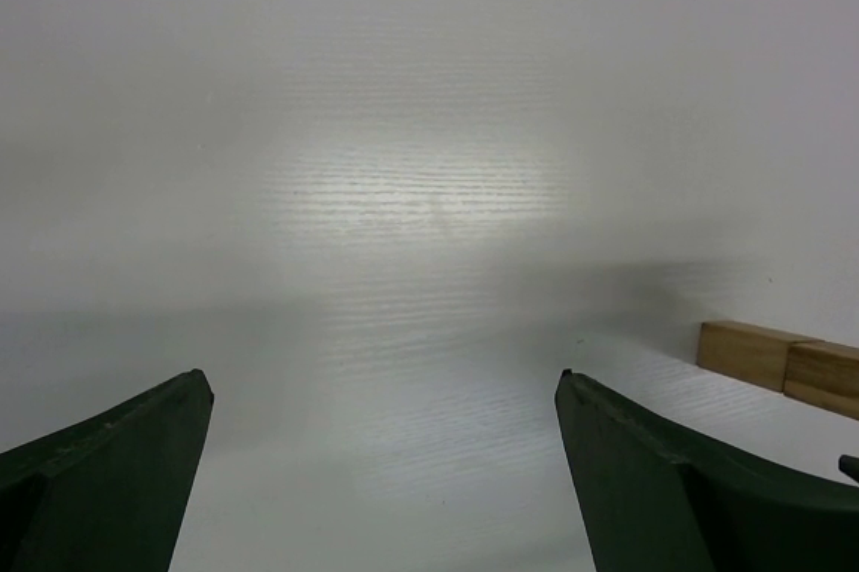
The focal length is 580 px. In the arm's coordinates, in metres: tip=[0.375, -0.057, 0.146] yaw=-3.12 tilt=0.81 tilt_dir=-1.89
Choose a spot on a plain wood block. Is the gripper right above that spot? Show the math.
Plain wood block: at (749, 354)
Going straight down, the gripper lands at: (296, 317)
Error right in the picture ≈ 0.255 m
Error up in the picture ≈ -0.032 m
Picture right, in the arm's axes = (cos(yaw), sin(yaw)) = (cos(-3.12), sin(-3.12)) = (-1.000, -0.022)
Picture up, in the arm's axes = (-sin(yaw), cos(yaw)) = (0.022, -1.000)
Move = error right · picture right + error up · picture up = 0.255 · (-1.000, -0.022) + (-0.032) · (0.022, -1.000) = (-0.256, 0.026) m
Target = tip + move = (0.375, -0.057) + (-0.256, 0.026) = (0.119, -0.031) m
Length of the move = √((-0.256)² + 0.026²) = 0.257 m
Lined up (within 0.02 m)? 0.257 ≥ 0.02, so no
